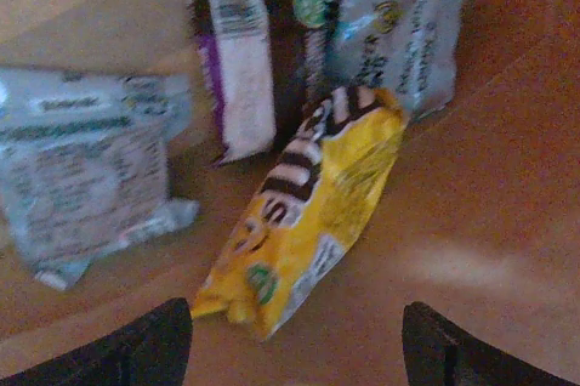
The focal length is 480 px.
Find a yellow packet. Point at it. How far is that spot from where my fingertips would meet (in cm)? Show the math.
Where the fingertips would meet: pixel (304, 308), depth ≈ 14.9 cm
Yellow packet: pixel (310, 211), depth ≈ 17.0 cm
Ahead = object depth - fingertip depth = 17.0 - 14.9 = 2.1 cm
Right of the fingertips ≈ 0.1 cm
Down from the fingertips ≈ -3.2 cm
Straight-line distance = √(ahead² + right² + down²) = √(2.1² + 0.1² + (-3.2)²) = 3.8 cm
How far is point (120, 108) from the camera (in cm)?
20.6
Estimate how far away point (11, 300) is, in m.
0.212
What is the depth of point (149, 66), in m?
0.206
